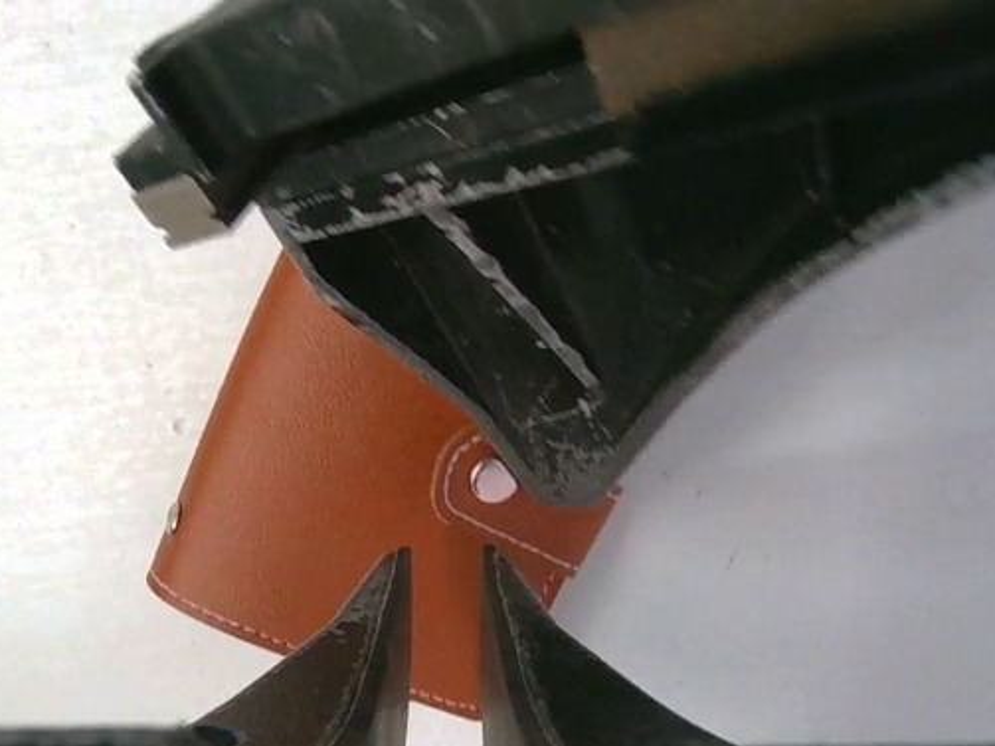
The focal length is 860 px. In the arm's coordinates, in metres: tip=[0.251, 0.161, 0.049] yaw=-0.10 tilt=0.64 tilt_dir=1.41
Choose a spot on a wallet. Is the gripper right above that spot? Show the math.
Wallet: at (349, 469)
Spot straight below the gripper: (439, 536)
Offset right in the image ≈ -0.017 m
Offset up in the image ≈ 0.013 m
Image right, in the arm's axes = (cos(yaw), sin(yaw)) = (cos(-0.10), sin(-0.10)) = (0.995, -0.100)
Image up, in the arm's axes = (-sin(yaw), cos(yaw)) = (0.100, 0.995)
Move = offset right × image right + offset up × image up = -0.017 × (0.995, -0.100) + 0.013 × (0.100, 0.995) = (-0.016, 0.015) m
New position = tip + move = (0.251, 0.161) + (-0.016, 0.015) = (0.235, 0.176) m
Distance to move = √((-0.016)² + 0.015²) = 0.022 m
Lined up (within 0.02 m)? 0.022 ≥ 0.02, so no
